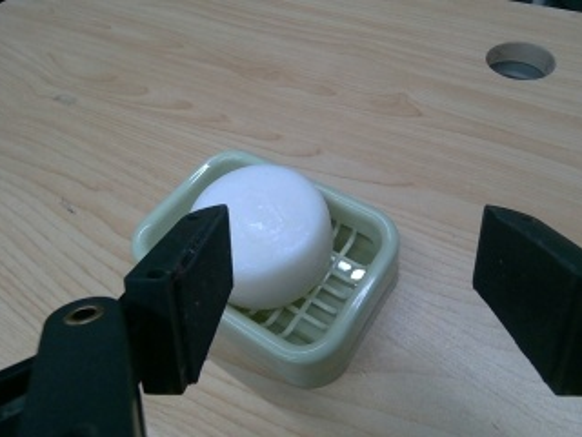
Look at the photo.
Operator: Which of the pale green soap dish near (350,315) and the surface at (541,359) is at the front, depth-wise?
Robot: surface at (541,359)
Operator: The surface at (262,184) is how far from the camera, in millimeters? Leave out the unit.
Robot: 182
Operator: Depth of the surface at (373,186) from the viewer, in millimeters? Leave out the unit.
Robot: 241
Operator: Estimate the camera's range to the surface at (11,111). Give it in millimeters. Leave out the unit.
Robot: 347
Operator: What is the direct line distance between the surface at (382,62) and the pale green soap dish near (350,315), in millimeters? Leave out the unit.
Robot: 227
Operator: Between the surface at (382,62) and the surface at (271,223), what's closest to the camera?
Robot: surface at (271,223)
